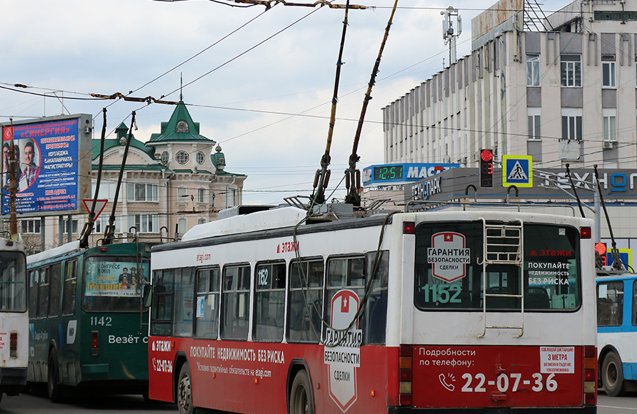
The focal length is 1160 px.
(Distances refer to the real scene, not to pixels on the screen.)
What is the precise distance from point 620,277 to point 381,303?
14.8 meters

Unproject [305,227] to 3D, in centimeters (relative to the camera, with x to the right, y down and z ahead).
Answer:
(-15, 24, 1389)

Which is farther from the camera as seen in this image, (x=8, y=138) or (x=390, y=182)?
(x=390, y=182)

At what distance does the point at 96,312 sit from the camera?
72.2 feet

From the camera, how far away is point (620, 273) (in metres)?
26.2

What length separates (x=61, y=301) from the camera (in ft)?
76.5

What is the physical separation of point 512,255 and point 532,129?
183ft

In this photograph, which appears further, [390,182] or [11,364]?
[390,182]

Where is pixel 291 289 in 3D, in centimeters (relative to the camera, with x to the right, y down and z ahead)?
(-33, 101, 1416)

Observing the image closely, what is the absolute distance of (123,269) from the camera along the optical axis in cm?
2236

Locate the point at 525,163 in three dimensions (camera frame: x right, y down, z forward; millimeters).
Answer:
(9454, -1991, 52983)

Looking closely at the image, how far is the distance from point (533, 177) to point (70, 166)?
23612mm

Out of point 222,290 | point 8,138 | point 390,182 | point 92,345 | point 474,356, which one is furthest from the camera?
point 390,182

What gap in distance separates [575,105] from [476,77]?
7865 millimetres

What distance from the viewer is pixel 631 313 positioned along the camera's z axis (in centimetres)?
2499

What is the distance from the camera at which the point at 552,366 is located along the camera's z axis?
12089 mm

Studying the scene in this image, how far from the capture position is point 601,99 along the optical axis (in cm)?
6706

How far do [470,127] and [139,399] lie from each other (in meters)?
51.0

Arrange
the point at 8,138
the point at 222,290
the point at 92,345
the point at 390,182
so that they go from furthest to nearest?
the point at 390,182
the point at 8,138
the point at 92,345
the point at 222,290

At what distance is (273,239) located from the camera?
14786 millimetres

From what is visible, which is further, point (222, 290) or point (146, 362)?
point (146, 362)

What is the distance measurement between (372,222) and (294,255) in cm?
202

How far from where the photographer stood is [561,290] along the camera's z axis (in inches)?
484
